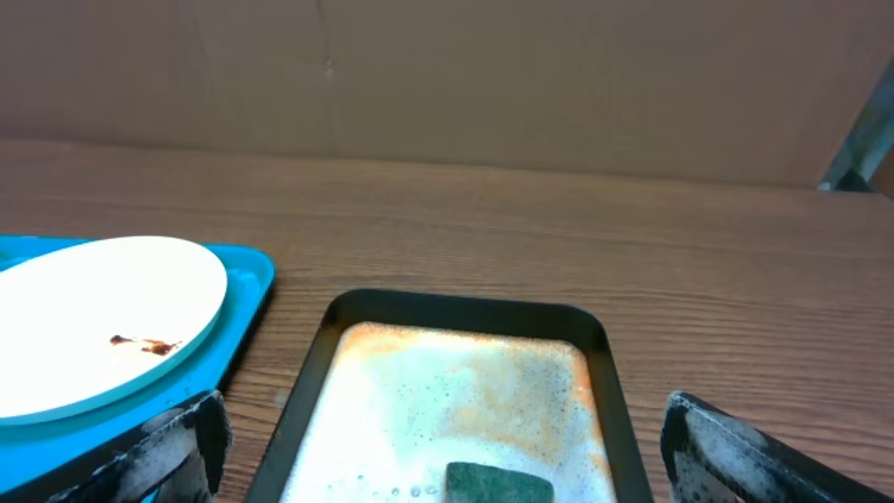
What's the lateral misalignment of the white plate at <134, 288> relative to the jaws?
257 mm left
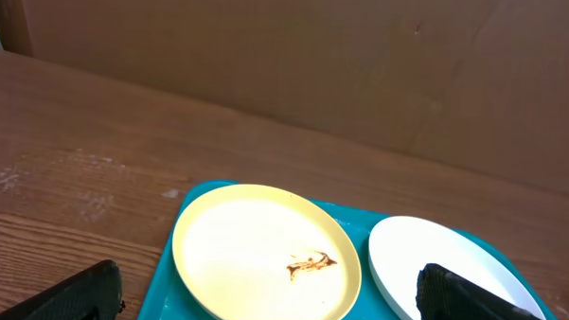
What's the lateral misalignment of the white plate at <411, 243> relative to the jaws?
175 mm right
